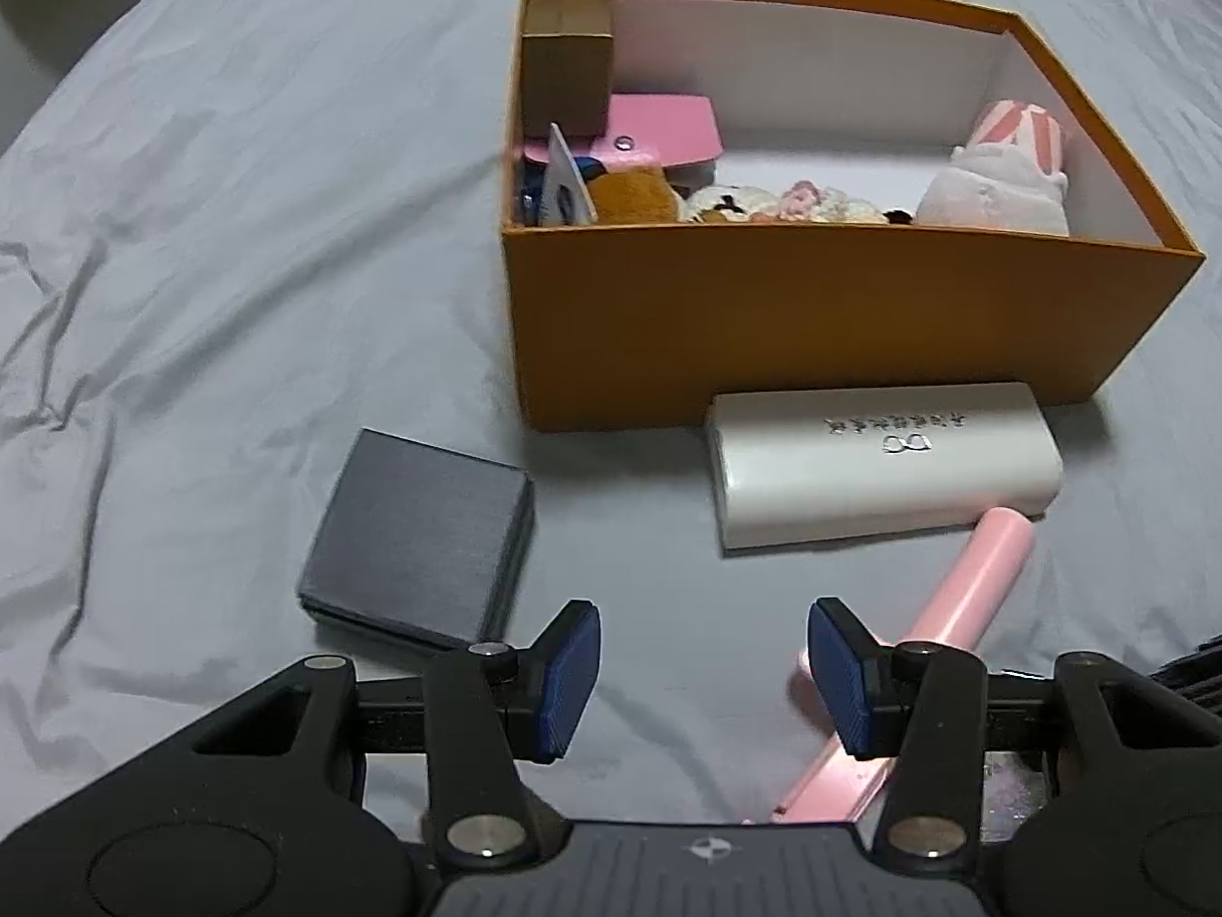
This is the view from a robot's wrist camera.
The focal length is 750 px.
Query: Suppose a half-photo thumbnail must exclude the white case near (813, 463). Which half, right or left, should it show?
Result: left
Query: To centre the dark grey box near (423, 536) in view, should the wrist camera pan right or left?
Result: left
